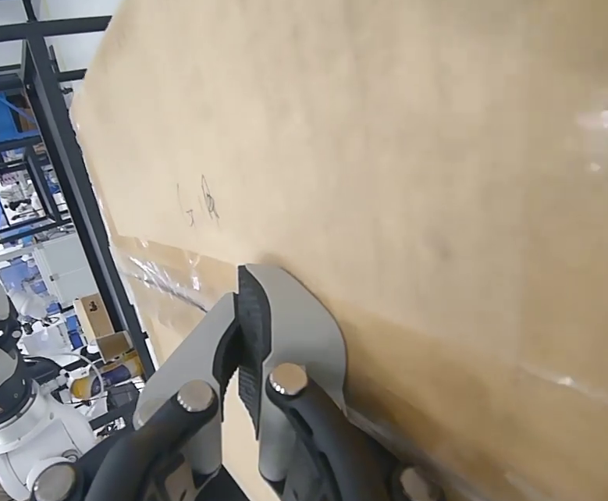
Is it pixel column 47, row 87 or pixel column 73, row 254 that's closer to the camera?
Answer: pixel column 47, row 87
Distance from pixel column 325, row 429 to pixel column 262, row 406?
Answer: ~1.7 cm
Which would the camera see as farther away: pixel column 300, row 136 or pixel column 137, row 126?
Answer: pixel column 137, row 126
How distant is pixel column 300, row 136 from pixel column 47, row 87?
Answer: ~71.1 cm
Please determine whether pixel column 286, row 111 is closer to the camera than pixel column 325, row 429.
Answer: no
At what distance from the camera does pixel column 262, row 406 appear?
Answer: ~8.3 cm
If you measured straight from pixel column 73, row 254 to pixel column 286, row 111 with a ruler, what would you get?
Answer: ~329.2 cm
